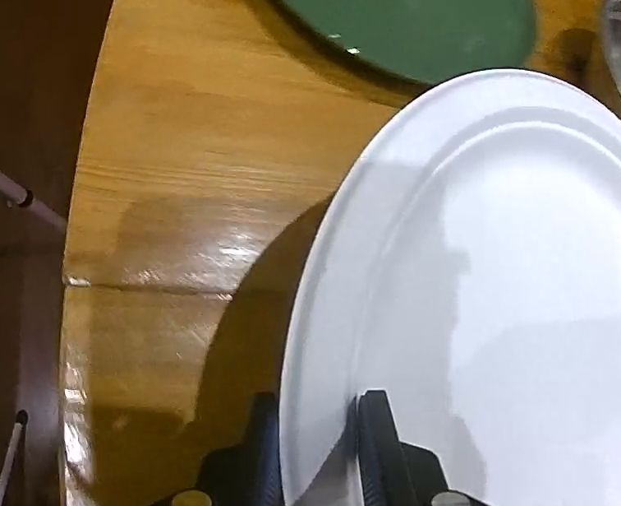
the spot at pixel [411, 130] depth (inches)	5.4
the spot at pixel [411, 130] → the spot at pixel [512, 109] length (inches)	1.8
farther one between the spot at pixel [585, 472] and the spot at pixel [480, 65]	spot at pixel [480, 65]
camera-to-spot at pixel [250, 439] distance (inches)	3.9
the spot at pixel [119, 44] distance from viewpoint (inches)	7.8
camera range to the spot at pixel [512, 109] (inches)	6.1
depth of the spot at pixel [365, 23] (inches)	9.2
